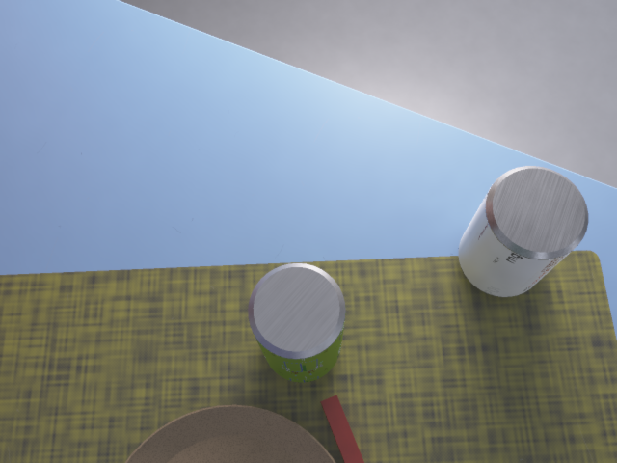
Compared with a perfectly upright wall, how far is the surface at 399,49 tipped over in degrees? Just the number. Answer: 90
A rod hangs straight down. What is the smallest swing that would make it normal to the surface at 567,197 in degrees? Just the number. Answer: 0
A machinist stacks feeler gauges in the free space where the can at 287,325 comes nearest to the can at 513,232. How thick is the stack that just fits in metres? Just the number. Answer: 0.120
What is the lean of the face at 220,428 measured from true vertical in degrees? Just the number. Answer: 60
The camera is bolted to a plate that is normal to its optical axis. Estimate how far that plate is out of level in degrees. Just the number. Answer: 21
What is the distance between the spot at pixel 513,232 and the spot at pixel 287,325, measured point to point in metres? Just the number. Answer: 0.174
